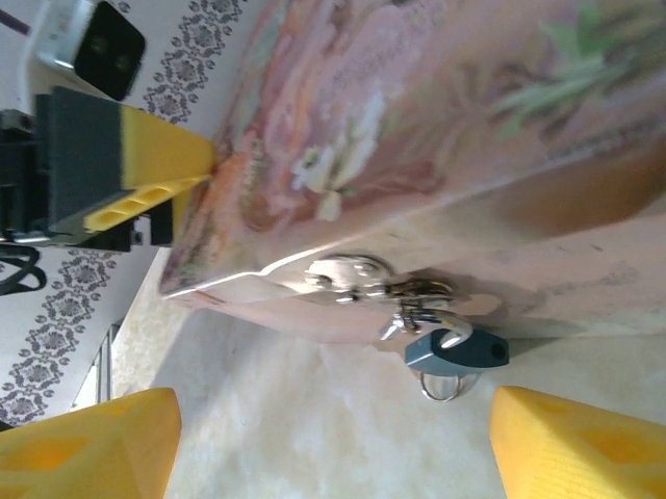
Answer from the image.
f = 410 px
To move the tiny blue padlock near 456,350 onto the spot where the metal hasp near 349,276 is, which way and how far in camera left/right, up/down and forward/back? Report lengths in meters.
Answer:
Left 0.03 m, up 0.02 m, back 0.03 m.
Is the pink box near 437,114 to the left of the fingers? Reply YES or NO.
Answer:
NO.
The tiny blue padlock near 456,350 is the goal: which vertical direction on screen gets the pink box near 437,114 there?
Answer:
Down.
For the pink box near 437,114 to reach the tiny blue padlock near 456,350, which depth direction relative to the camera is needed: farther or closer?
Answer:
Farther.
